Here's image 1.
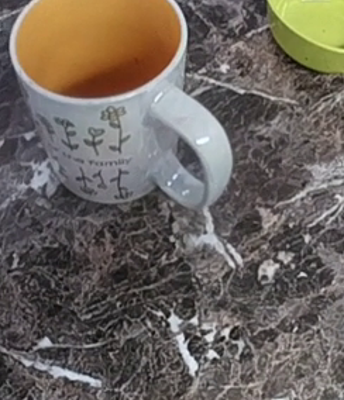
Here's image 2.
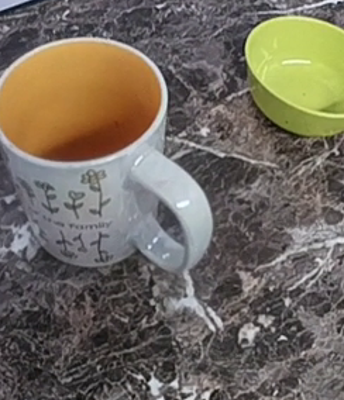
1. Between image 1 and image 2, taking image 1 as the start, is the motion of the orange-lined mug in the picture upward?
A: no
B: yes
A
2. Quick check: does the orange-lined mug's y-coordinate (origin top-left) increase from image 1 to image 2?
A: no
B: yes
B
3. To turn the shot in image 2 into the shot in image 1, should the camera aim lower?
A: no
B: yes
B
